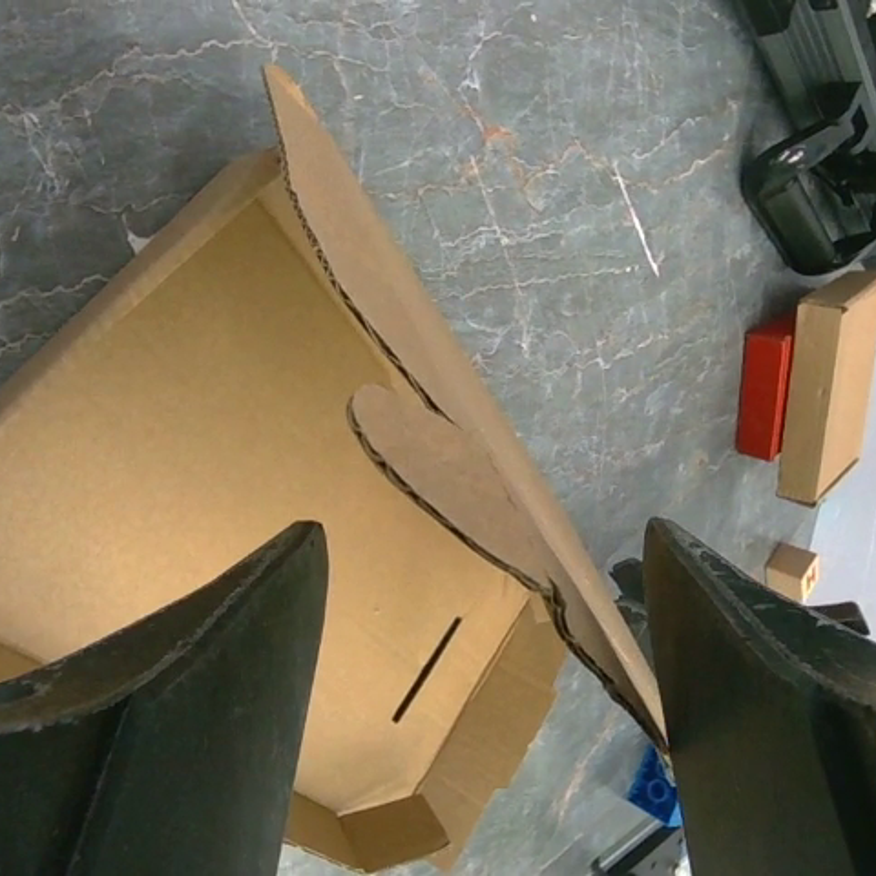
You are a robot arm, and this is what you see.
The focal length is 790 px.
- Tell me if the tool tip is pointed at the box @ (250, 396) with no more than 0.038 m of miss. Reply YES or NO.
- NO
- Advance the TCP 0.053 m along its approach direction: would it remain short of the box @ (250, 396)? Reply YES or NO.
- YES
